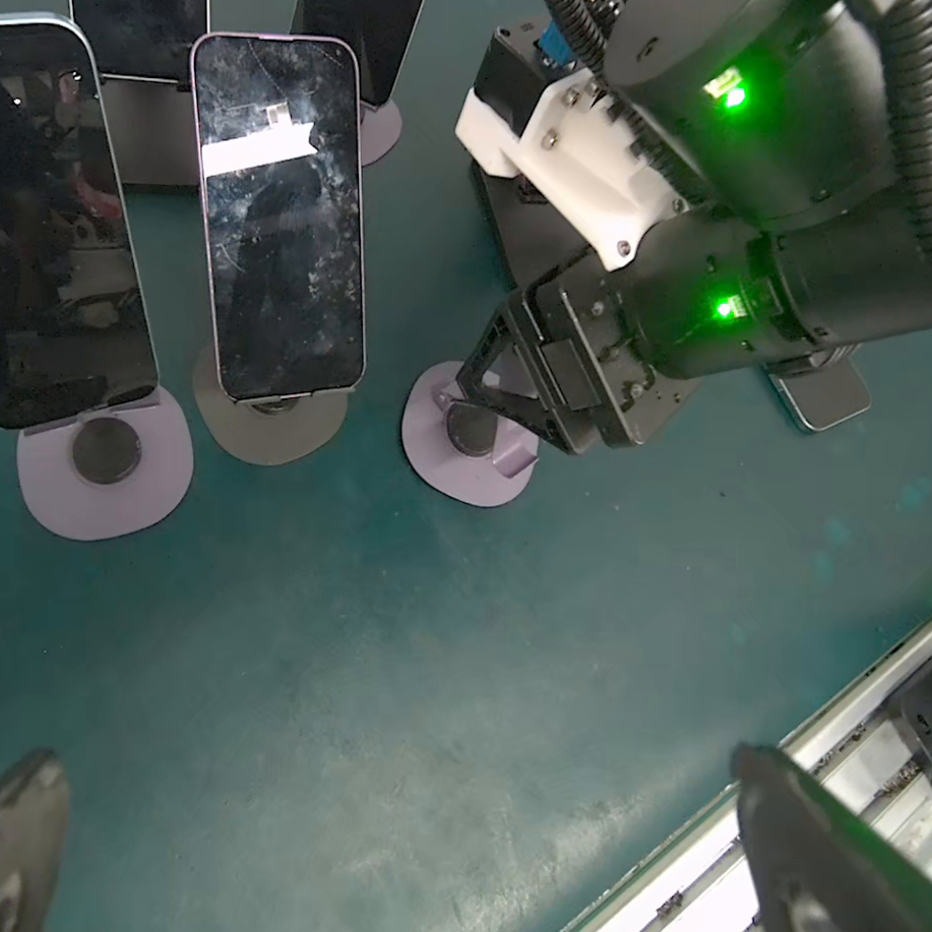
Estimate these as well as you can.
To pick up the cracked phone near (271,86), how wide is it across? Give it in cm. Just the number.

6.9

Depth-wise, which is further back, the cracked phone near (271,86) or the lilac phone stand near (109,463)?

lilac phone stand

